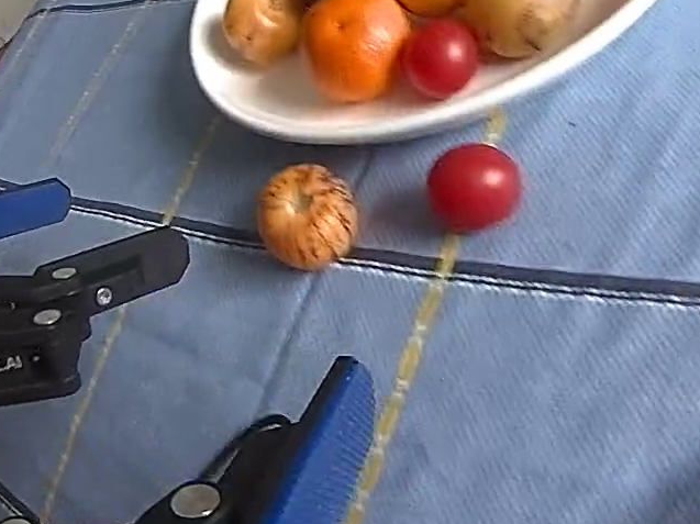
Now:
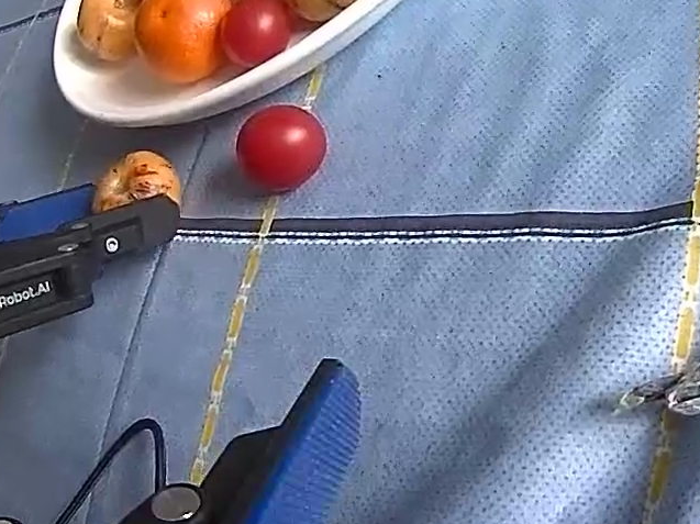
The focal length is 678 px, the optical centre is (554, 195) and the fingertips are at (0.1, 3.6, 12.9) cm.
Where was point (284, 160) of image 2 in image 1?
[481, 201]
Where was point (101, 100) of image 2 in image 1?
[248, 104]
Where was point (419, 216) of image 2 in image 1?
[623, 277]
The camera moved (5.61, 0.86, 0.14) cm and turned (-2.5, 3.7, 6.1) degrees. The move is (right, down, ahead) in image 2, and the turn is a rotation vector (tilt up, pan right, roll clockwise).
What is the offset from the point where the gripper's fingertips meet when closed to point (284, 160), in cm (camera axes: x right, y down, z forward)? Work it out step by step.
Match in image 1: (481, 201)
Lens distortion: too large to triangulate
Depth ≈ 22.5 cm
Right of the camera ≈ -9.5 cm
Down from the camera ≈ -1.3 cm
Offset = (right, down, depth) − fingertips = (-9.5, -1.3, 22.5) − (0.1, 3.6, 12.9) = (-9.6, -4.9, 9.6) cm
Between the fingers? no
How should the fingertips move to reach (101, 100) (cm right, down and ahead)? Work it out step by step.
Match in image 1: (248, 104)
Lens distortion: too large to triangulate
Depth ≈ 26.3 cm
Right of the camera ≈ -21.1 cm
Down from the camera ≈ -4.5 cm
Offset = (right, down, depth) − fingertips = (-21.1, -4.5, 26.3) − (0.1, 3.6, 12.9) = (-21.2, -8.1, 13.4) cm
Between the fingers? no
